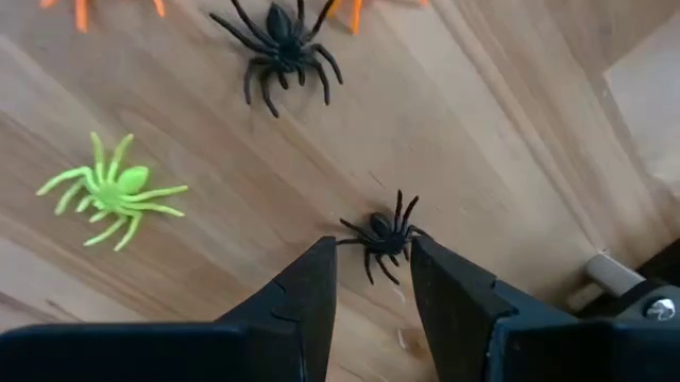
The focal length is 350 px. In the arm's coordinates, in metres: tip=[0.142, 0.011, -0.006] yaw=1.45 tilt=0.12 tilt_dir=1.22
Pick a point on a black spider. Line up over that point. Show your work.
Black spider: at (385, 236)
Going straight down, the gripper lands at: (373, 236)
Gap right in the image ≈ 0.004 m
Gap up in the image ≈ -0.001 m
Image right, in the arm's axes = (cos(yaw), sin(yaw)) = (cos(1.45), sin(1.45)) = (0.121, 0.993)
Image up, in the arm's axes = (-sin(yaw), cos(yaw)) = (-0.993, 0.121)
Move = gap right × image right + gap up × image up = 0.004 × (0.121, 0.993) + (-0.001) × (-0.993, 0.121) = (0.001, 0.004) m
Target = tip + move = (0.142, 0.011) + (0.001, 0.004) = (0.143, 0.015) m
Distance to move = √(0.001² + 0.004²) = 0.004 m
Lined up to begin with (within 0.02 m)? 0.004 < 0.02, so yes
